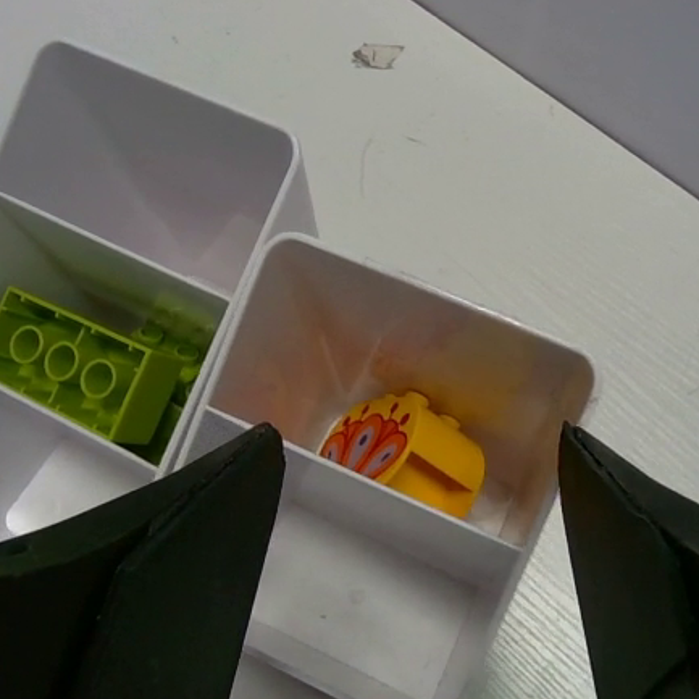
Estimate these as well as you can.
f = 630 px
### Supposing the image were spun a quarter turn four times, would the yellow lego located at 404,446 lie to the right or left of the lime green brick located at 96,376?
right

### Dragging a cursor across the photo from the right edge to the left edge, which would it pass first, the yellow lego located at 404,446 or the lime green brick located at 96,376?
the yellow lego

